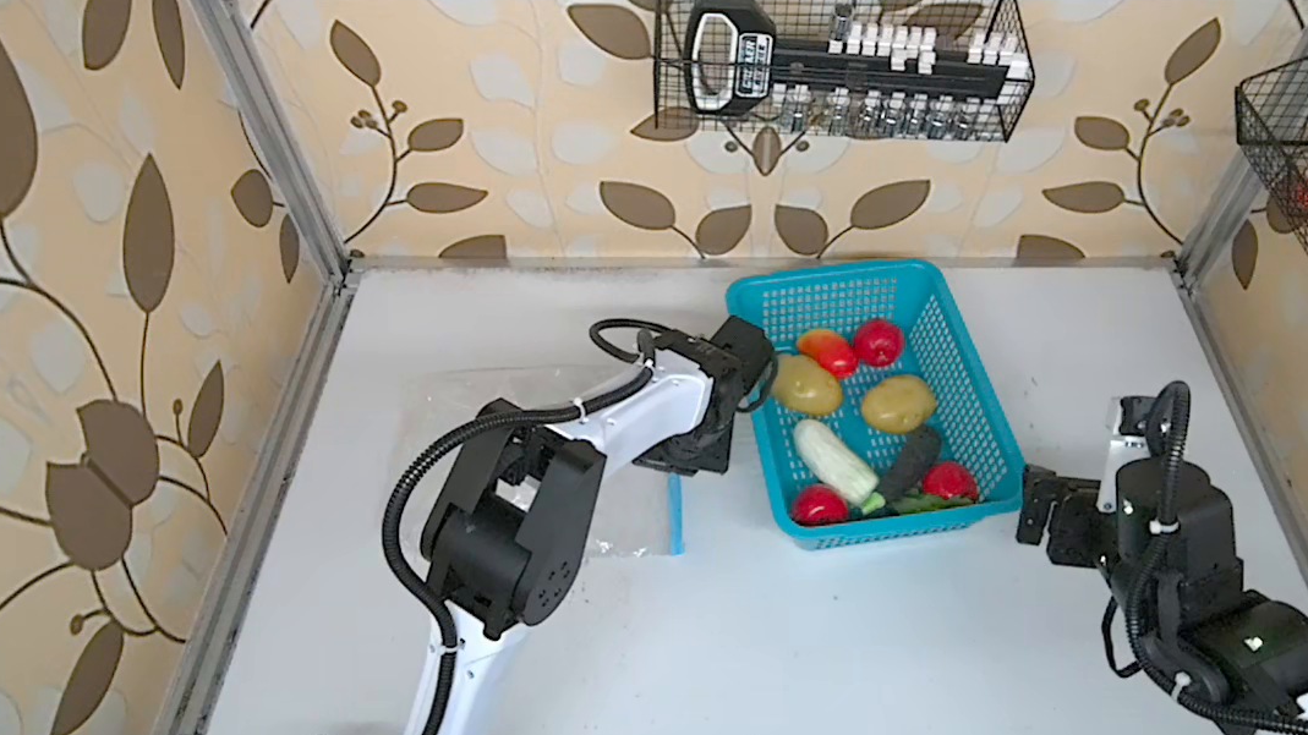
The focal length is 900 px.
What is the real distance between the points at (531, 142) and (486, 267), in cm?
19.6
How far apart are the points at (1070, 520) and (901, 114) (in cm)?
42.3
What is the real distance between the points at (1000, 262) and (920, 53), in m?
0.489
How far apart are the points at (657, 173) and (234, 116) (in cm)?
49.8
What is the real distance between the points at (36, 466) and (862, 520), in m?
0.727
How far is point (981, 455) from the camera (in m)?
0.960
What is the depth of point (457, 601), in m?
0.608
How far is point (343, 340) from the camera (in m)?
1.158
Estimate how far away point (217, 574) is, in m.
0.997
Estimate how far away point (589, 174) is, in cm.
115.1
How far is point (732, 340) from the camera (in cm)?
84.8
